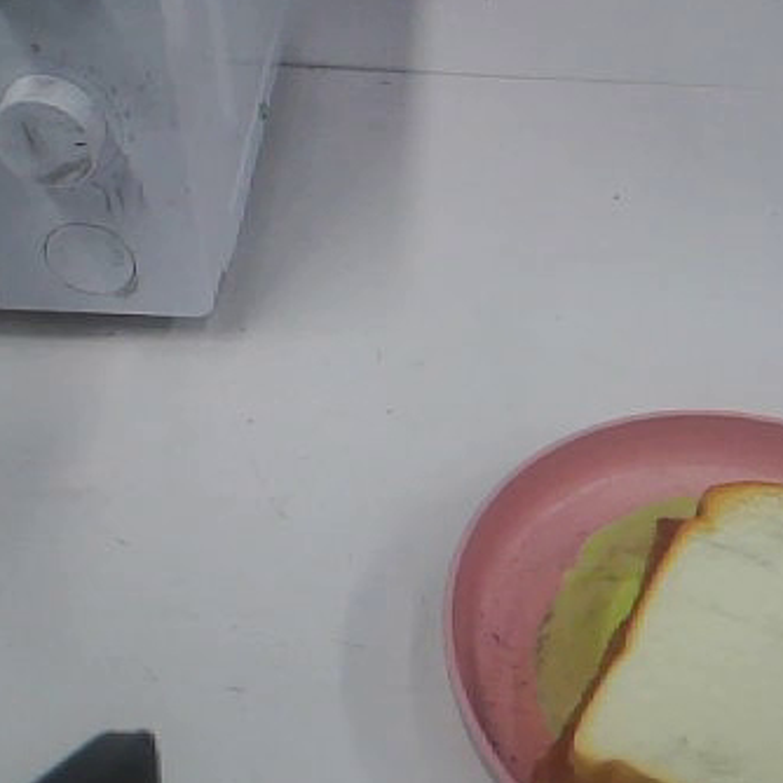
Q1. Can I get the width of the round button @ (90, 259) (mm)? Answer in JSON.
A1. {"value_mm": 36}

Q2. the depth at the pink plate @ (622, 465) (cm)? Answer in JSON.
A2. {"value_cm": 46.1}

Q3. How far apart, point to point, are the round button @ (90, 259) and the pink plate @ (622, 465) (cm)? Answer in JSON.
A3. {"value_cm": 23.5}

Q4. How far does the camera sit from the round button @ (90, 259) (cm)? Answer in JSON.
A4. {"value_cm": 48.6}

